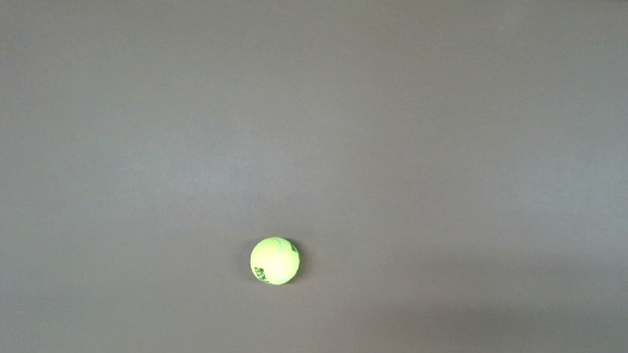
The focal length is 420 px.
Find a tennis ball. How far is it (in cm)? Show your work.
Location: (275, 259)
Edges: (251, 260), (299, 260)
Size in the image = 299 - 251 = 48 px
True size: about 6.6 cm
Depth = focal length * true size / size in the image = 420 * 6.6 / 48 = 57.8 cm
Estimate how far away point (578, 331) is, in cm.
64.4
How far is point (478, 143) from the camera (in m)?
0.622
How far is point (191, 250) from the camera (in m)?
0.633
